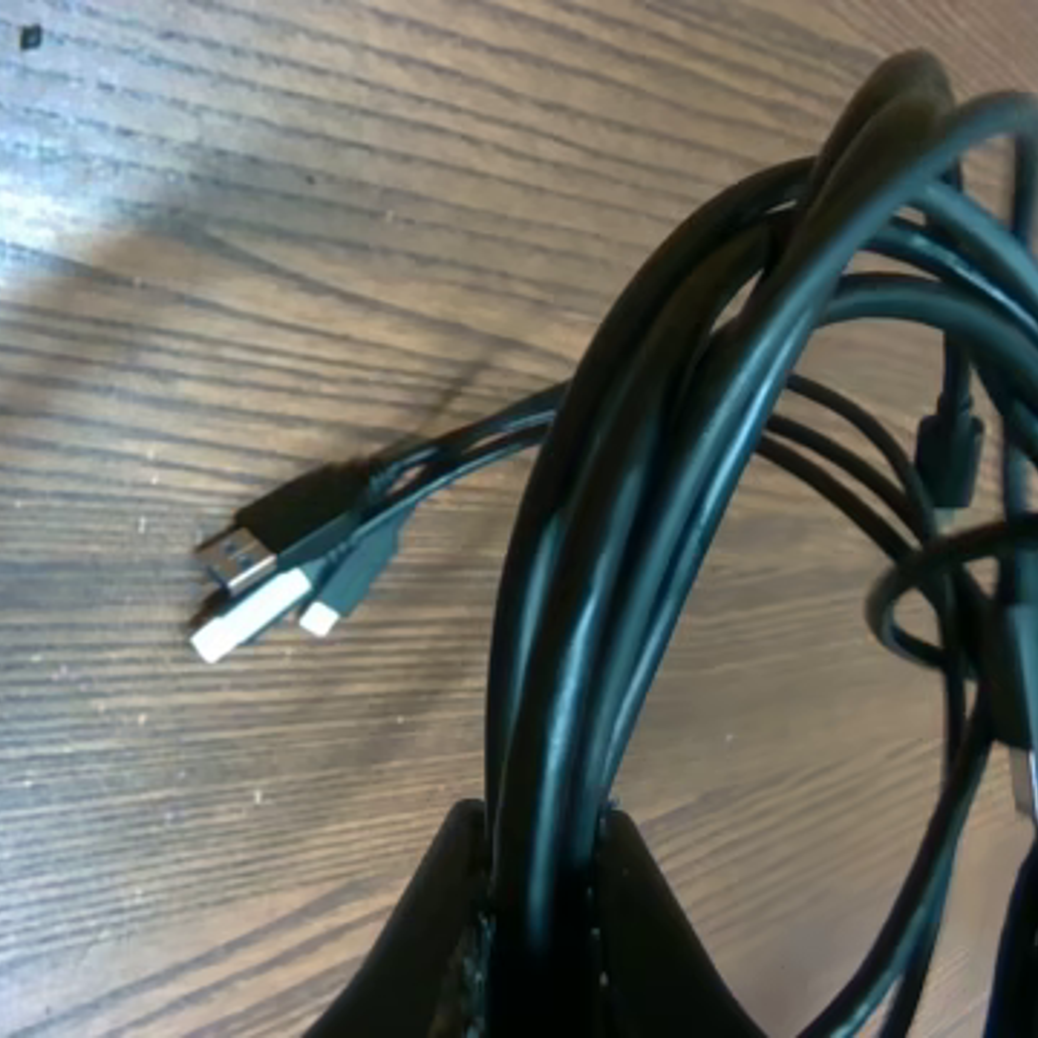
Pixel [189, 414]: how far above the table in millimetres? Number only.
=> 0
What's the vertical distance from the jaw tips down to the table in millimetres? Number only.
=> 142
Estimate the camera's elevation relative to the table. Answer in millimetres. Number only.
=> 205
